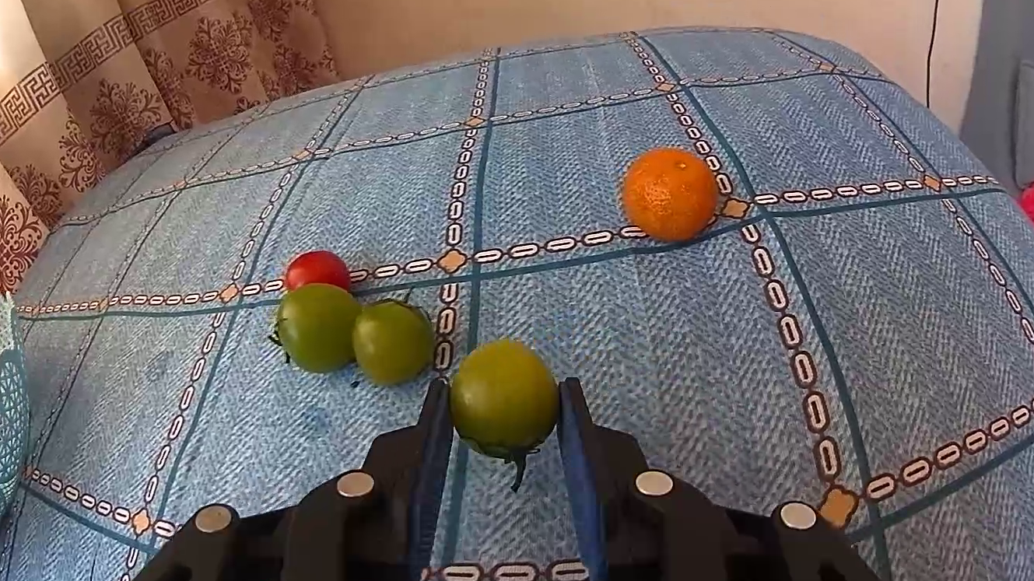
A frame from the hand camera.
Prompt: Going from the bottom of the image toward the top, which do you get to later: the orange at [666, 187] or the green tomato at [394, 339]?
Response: the orange

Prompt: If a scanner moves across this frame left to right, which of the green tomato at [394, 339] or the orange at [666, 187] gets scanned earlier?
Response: the green tomato

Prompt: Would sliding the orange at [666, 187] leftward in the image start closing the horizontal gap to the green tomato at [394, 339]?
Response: yes

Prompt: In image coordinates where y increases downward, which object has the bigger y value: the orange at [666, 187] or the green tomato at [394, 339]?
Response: the green tomato

